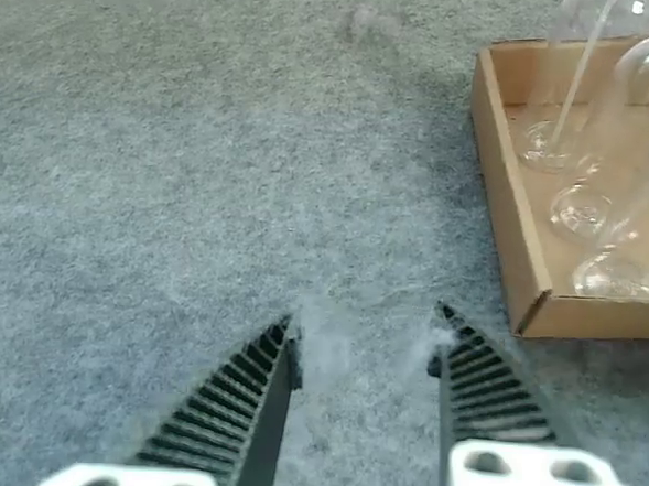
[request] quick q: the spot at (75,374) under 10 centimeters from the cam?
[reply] no
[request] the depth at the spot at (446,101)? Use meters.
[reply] 0.307
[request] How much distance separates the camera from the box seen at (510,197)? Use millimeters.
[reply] 214
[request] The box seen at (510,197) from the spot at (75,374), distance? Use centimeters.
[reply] 20.5
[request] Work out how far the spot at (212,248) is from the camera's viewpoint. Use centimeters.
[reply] 25.5
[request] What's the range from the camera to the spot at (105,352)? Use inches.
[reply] 8.9
